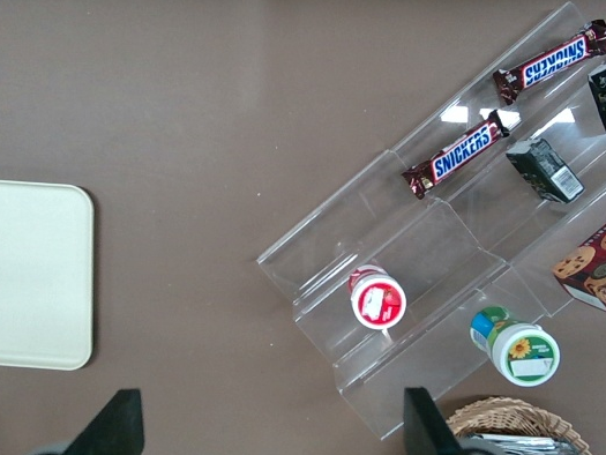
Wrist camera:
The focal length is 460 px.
Input: From where this photo was taken, how far away is the surface at column 339, row 243? No need to be exact.
Output: I'd estimate 60 centimeters.
Input: the surface at column 454, row 303 or the surface at column 216, row 230 nearer to camera
Output: It looks like the surface at column 454, row 303 is nearer.
Input: Could you estimate how far the surface at column 382, row 333 is from the camera? No need to be exact.
Output: Depth: 55 centimeters.
Input: Depth of the surface at column 233, row 273 from the viewer? No need to be exact.
Output: Roughly 61 centimeters.
Input: The surface at column 226, row 356 — depth? No need to be exact.
Output: Estimated at 62 centimeters.
Input: Say the depth of the surface at column 244, row 297. No need to be exact.
Output: About 61 centimeters.
